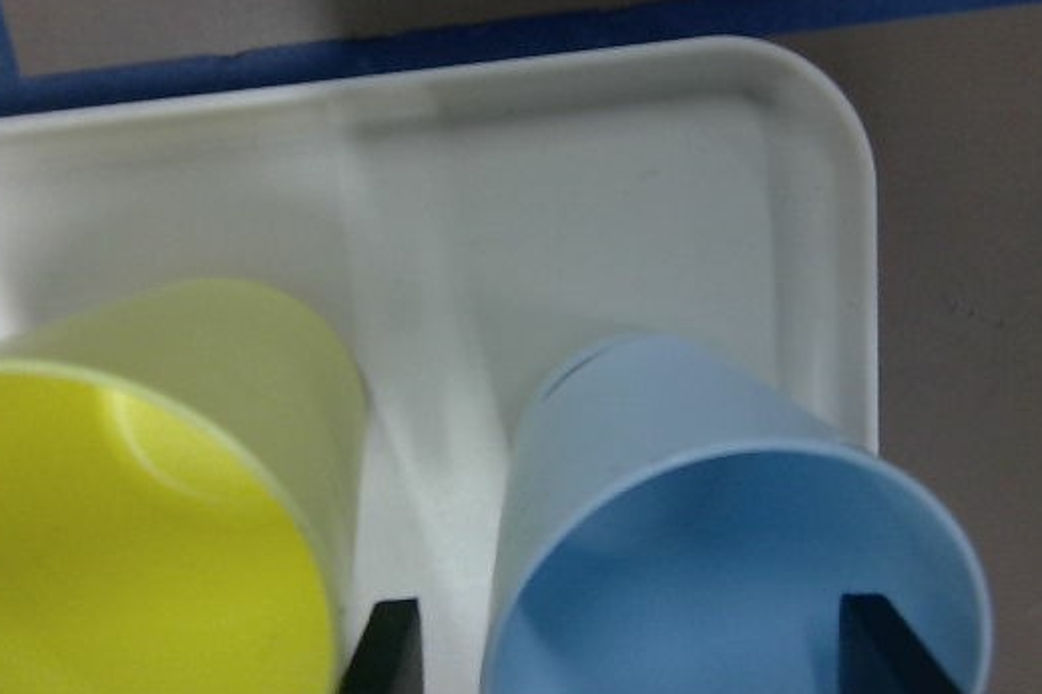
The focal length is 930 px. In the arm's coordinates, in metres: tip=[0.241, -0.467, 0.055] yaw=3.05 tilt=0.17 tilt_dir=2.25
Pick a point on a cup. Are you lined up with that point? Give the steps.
Cup: pixel (691, 524)
Going straight down, the gripper lands at: (578, 485)
Gap right in the image ≈ 0.025 m
Gap up in the image ≈ -0.008 m
Image right, in the arm's axes = (cos(yaw), sin(yaw)) = (cos(3.05), sin(3.05)) = (-0.996, 0.091)
Image up, in the arm's axes = (-sin(yaw), cos(yaw)) = (-0.091, -0.996)
Move = gap right * image right + gap up * image up = 0.025 * (-0.996, 0.091) + (-0.008) * (-0.091, -0.996) = (-0.024, 0.010) m
Goal = tip + move = (0.241, -0.467) + (-0.024, 0.010) = (0.217, -0.457) m
Length of the move = sqrt((-0.024)^2 + 0.010^2) = 0.026 m
Lined up (within 0.02 m)? 0.026 >= 0.02, so no
